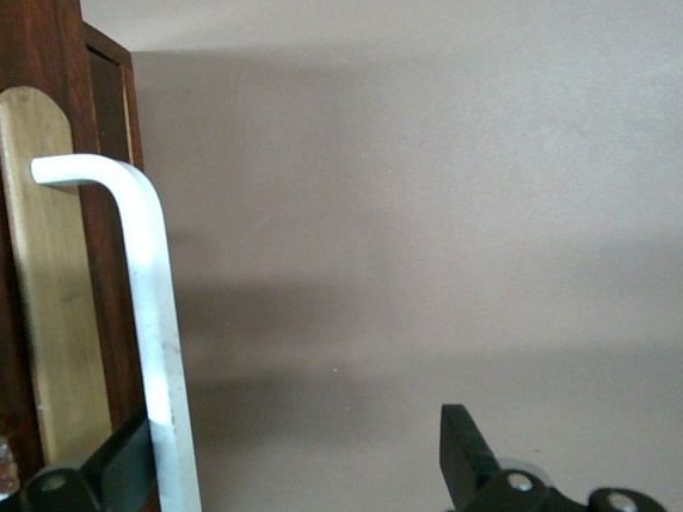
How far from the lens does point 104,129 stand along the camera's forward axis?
0.827 feet

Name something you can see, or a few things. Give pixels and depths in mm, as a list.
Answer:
- handle bar [153, 321]: 125 mm

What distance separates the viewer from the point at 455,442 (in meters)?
0.132

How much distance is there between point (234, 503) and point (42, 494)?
0.733 ft

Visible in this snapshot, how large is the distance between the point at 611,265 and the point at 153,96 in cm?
28.5

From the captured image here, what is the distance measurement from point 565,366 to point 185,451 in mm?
218

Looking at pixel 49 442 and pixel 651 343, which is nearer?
pixel 49 442

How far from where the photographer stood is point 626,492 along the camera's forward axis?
3.92 inches

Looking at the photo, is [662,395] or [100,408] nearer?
[100,408]

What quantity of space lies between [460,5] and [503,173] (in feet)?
0.316

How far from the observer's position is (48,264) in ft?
0.440

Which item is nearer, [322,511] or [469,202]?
[469,202]

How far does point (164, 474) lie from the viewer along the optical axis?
0.130 metres

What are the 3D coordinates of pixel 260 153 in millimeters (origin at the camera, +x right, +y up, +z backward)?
(-48, 61, -275)

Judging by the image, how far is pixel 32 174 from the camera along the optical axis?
132 mm

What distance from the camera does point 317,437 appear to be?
28.5 centimetres

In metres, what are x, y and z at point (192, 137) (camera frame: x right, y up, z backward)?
(-0.090, 0.072, -0.279)

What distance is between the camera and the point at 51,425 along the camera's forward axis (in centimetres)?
12.9
